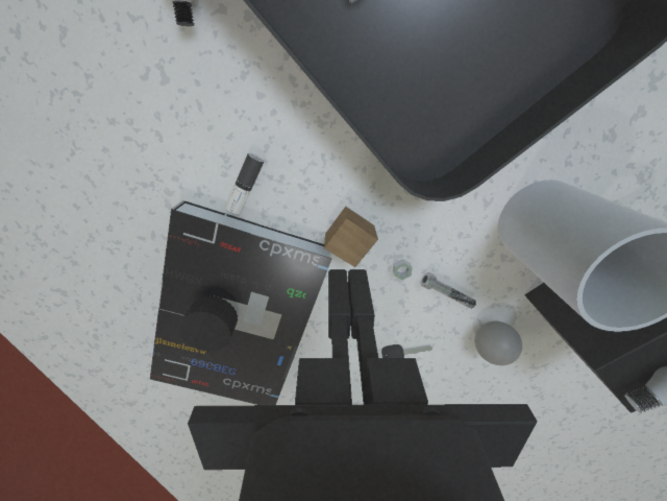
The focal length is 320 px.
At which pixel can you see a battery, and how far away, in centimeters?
[244, 183], 26.1 centimeters

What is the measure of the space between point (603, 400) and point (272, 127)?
0.482 m

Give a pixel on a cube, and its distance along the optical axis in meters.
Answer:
(350,237), 0.262 meters

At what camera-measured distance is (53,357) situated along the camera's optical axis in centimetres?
36.5

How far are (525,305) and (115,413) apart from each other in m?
0.499

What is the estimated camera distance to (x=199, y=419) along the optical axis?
0.086m

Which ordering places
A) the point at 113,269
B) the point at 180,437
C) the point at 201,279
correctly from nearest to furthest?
the point at 201,279, the point at 113,269, the point at 180,437

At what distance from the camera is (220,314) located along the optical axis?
0.282 m

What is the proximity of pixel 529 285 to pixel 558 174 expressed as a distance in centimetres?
10.9

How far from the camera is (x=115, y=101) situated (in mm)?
248

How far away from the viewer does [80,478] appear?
1.625 meters

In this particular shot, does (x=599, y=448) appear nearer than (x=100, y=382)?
No

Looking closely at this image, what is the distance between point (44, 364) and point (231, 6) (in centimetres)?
42.3

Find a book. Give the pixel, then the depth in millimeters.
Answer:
(257, 291), 295 millimeters

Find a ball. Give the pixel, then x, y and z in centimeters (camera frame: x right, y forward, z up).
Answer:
(498, 343), at (15.5, 30.3, -8.8)

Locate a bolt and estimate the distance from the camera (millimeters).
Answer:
(446, 289), 306 millimeters

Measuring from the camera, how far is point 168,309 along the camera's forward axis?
0.999 feet

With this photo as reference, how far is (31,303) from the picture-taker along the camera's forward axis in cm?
33.2

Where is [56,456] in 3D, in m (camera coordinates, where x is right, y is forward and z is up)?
(-1.327, 1.547, -0.987)

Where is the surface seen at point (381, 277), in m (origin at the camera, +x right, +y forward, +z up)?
(0.047, 0.315, -0.026)

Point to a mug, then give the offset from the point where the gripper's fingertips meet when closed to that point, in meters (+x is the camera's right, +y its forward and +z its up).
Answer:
(578, 240), offset (0.145, 0.039, 0.021)

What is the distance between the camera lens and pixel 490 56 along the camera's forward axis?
231mm

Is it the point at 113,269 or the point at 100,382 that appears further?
the point at 100,382
